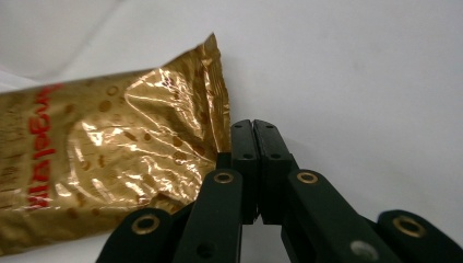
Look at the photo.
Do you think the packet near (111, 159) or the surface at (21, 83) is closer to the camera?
the packet near (111, 159)
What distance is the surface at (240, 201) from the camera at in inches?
2.4 inches
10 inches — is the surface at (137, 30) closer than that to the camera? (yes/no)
yes
